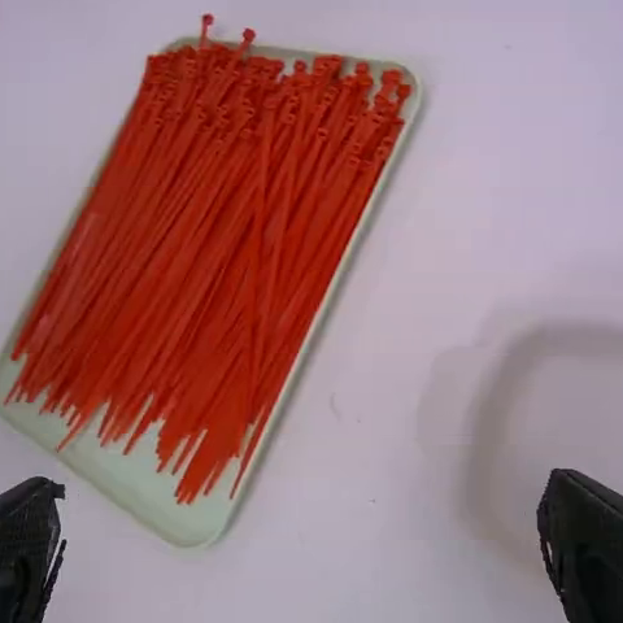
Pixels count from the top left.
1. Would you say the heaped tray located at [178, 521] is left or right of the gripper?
Left.
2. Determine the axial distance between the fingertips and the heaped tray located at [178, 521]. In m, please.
0.181 m.
